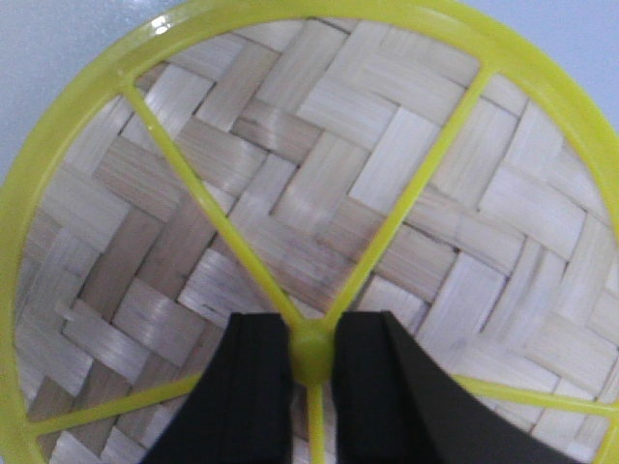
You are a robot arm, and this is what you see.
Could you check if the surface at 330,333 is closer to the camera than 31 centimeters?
yes
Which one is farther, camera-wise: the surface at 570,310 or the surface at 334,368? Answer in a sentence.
The surface at 570,310 sits farther back.
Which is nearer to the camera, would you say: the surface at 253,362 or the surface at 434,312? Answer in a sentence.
The surface at 253,362 is nearer.
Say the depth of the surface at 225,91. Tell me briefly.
Roughly 14.3 centimeters.
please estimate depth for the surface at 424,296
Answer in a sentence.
That's 13.2 centimeters.
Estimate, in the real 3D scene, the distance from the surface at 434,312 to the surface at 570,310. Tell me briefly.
Close to 4.3 centimeters.
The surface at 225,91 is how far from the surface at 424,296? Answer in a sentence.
I get 8.3 centimeters.
